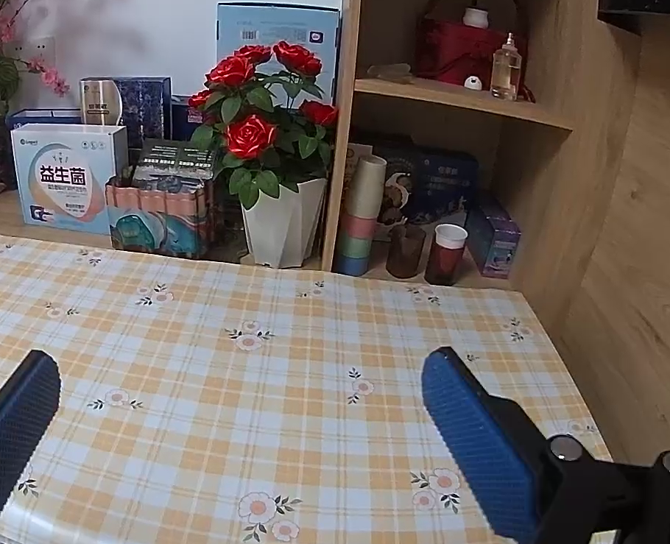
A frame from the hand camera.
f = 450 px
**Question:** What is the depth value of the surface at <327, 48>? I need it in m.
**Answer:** 0.908 meters

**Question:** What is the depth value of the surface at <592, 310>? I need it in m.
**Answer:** 0.810 meters

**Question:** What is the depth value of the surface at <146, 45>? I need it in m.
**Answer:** 0.960 meters

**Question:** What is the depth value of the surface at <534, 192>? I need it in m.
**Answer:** 0.873 meters

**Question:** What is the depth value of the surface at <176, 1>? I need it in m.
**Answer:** 0.909 meters

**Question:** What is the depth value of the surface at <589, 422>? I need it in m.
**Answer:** 0.584 meters

